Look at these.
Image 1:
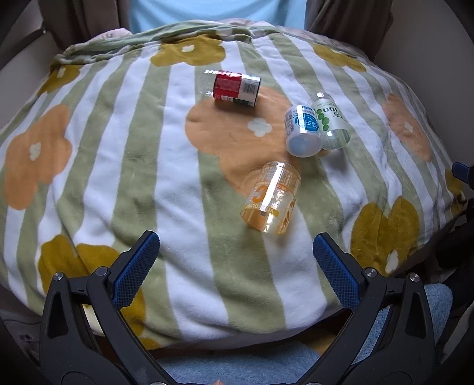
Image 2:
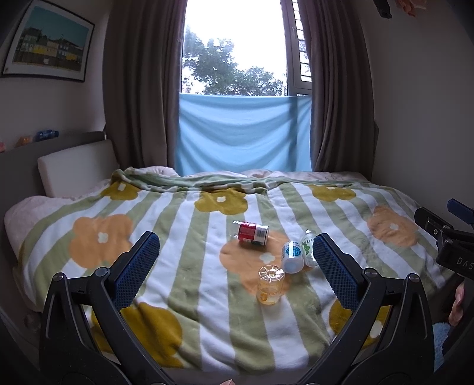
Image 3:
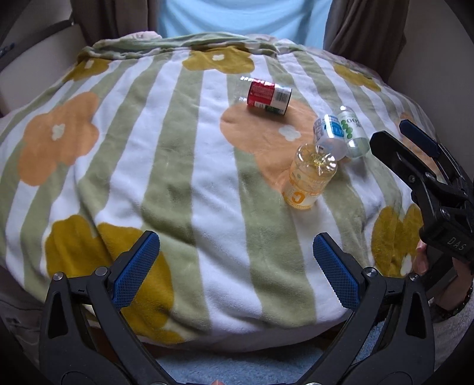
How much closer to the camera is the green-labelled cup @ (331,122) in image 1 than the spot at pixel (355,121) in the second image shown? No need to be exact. 904 mm
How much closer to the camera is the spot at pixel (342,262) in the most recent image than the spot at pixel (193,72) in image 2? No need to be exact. 1157 mm
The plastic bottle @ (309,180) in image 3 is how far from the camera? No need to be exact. 216 mm
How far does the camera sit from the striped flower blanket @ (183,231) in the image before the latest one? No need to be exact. 628 mm
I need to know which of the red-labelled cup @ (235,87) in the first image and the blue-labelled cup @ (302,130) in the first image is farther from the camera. the red-labelled cup
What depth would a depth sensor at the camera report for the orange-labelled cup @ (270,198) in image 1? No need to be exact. 204 mm
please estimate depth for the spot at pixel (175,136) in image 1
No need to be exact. 309 mm
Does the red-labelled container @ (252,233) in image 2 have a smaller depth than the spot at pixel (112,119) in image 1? nope
